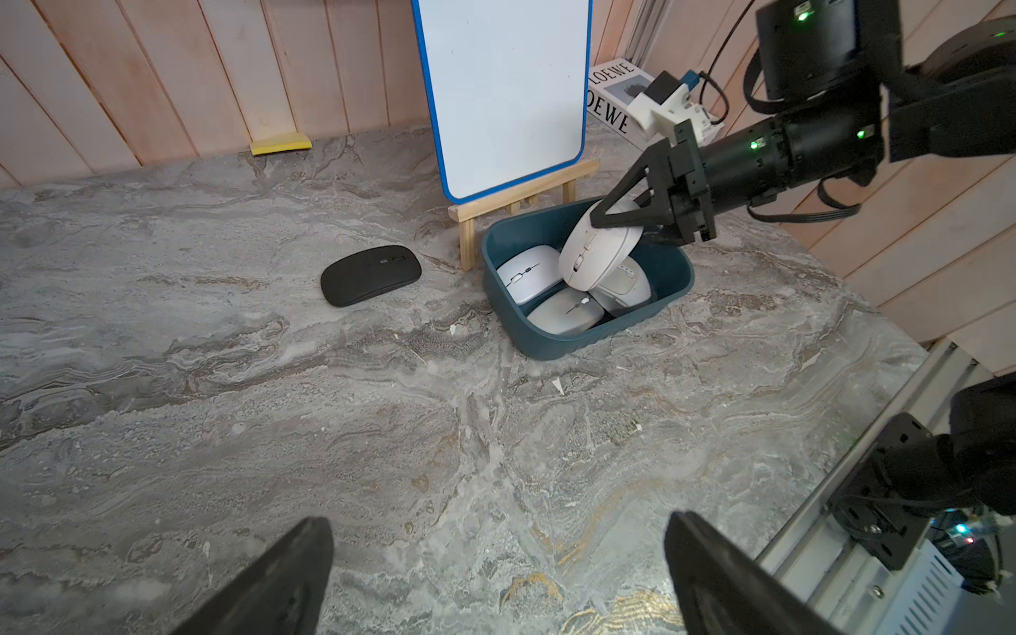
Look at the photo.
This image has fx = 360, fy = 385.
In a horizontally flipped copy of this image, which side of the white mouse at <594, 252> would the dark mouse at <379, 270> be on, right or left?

right

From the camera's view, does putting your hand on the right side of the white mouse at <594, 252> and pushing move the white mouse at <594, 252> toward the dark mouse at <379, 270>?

yes

